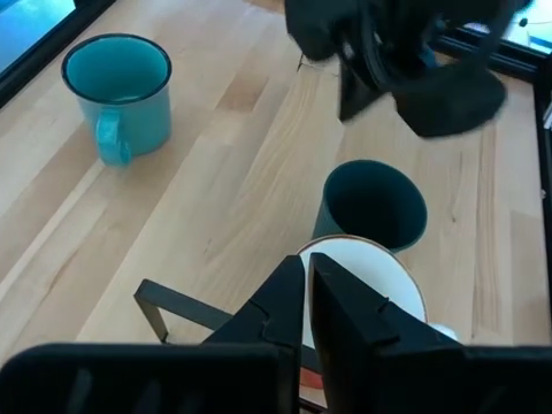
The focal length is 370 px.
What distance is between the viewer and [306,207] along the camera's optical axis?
408mm

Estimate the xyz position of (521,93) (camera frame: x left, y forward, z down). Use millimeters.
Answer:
(-429, 663, -199)

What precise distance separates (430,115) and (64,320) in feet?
1.176

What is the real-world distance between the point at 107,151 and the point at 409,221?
305mm

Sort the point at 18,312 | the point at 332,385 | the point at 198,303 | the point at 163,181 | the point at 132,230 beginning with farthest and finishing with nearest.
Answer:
the point at 163,181 > the point at 132,230 > the point at 18,312 > the point at 198,303 > the point at 332,385

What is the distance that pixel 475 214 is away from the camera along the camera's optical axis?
50.1cm

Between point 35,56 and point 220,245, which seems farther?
point 35,56

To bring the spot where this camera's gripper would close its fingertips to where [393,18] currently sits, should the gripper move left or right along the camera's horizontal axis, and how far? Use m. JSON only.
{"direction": "right", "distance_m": 0.071}

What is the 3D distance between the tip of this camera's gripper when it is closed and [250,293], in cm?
24.7

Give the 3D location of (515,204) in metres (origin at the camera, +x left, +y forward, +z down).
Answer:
(-0.332, 0.525, -0.004)

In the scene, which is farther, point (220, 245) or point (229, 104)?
point (229, 104)

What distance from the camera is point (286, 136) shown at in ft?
1.495

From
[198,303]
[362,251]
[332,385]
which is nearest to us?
[332,385]

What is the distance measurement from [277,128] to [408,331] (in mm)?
414

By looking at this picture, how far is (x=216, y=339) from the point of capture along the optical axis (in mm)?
61

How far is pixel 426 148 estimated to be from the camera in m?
0.490

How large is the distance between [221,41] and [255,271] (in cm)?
41.2

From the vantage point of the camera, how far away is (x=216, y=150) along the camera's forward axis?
482 millimetres

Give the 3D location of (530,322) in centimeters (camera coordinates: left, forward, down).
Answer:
(-29.2, 43.2, 13.3)

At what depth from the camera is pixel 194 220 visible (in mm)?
424

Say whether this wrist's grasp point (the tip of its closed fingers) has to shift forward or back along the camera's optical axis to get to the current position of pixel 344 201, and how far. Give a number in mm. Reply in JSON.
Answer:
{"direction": "forward", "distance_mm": 220}

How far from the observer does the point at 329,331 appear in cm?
7.0

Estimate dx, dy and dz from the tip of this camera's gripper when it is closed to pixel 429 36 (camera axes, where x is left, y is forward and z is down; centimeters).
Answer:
(-9.8, 14.7, -13.7)

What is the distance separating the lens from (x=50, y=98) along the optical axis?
1.574ft

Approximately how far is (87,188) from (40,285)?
4.73 inches

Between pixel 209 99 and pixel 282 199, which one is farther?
pixel 209 99

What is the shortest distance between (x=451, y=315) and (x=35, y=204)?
1.572 feet
